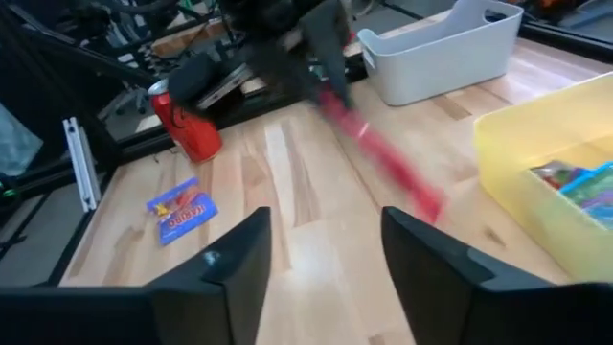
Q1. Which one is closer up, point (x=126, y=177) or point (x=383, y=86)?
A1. That's point (x=383, y=86).

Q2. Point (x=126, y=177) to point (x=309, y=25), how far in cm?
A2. roughly 44.9 cm

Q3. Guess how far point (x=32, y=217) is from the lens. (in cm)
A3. 224.0 cm, roughly.

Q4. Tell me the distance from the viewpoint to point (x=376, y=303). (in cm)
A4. It's 24.2 cm away.

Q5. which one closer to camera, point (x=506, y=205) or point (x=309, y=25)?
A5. Point (x=309, y=25) sits closer.

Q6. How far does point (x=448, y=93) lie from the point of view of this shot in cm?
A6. Depth: 43.9 cm.

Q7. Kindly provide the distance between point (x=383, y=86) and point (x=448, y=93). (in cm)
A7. It's about 9.2 cm.

